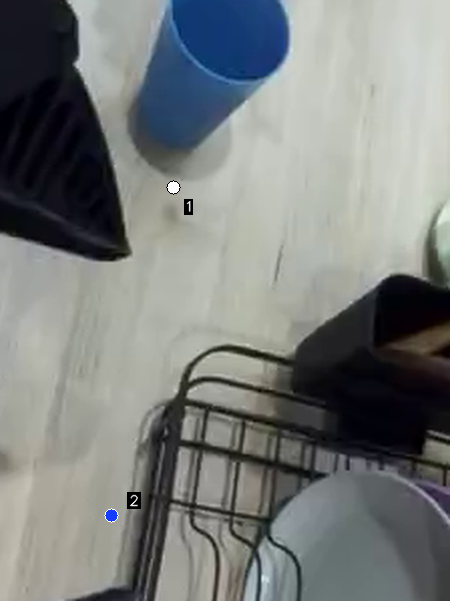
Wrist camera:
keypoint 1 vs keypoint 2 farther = keypoint 1
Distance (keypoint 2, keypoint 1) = 22.7 centimetres
